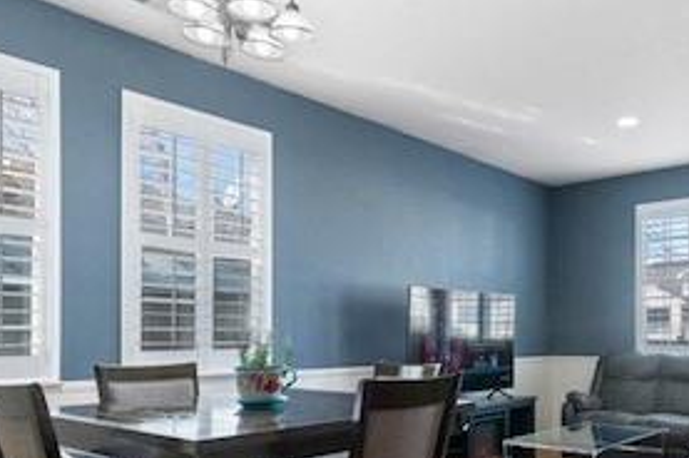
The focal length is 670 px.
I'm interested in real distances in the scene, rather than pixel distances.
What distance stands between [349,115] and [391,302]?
4.57ft

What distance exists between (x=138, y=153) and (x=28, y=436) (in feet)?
7.71

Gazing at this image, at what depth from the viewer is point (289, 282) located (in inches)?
181

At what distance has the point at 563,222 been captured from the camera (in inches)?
269

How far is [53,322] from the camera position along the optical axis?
3594 millimetres

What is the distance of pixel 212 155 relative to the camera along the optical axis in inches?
172

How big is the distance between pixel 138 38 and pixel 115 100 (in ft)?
1.31

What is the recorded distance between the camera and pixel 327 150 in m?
4.97

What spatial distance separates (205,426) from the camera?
2.02m

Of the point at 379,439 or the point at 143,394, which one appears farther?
the point at 143,394

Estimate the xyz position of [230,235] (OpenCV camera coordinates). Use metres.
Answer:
(-0.64, 0.07, 4.37)

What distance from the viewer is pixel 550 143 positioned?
549 centimetres

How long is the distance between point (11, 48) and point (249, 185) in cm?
133

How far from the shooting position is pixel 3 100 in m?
3.67

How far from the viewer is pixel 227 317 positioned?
4.28 meters

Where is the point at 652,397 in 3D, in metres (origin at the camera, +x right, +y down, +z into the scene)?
(2.71, 1.46, 5.32)

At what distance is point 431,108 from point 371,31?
3.88 ft

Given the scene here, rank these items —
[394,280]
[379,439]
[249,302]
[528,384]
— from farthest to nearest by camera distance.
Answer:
[528,384]
[394,280]
[249,302]
[379,439]

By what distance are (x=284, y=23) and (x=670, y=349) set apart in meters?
4.79

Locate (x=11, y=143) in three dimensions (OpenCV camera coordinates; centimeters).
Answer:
(-147, -34, 366)

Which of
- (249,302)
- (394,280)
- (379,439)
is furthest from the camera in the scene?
(394,280)

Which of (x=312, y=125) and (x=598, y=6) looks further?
(x=312, y=125)
